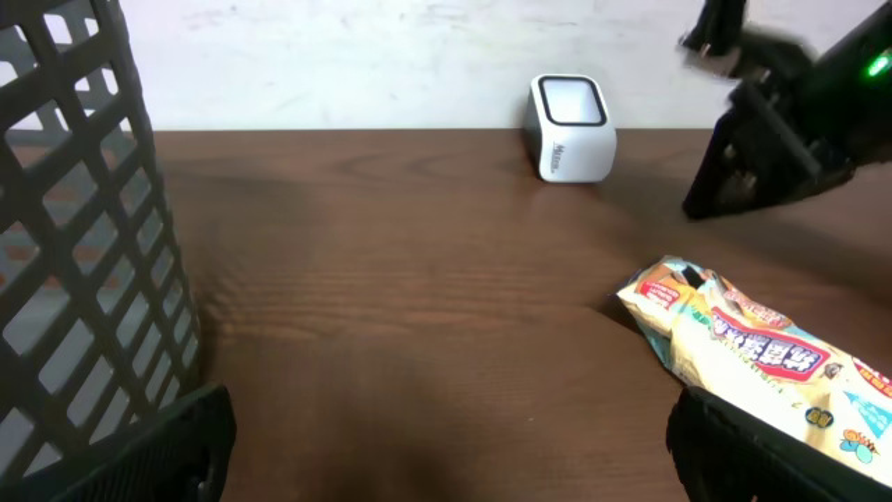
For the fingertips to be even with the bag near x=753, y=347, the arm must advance 7.3 inches.
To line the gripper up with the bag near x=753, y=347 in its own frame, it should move 8.5 inches right and 5.1 inches down.
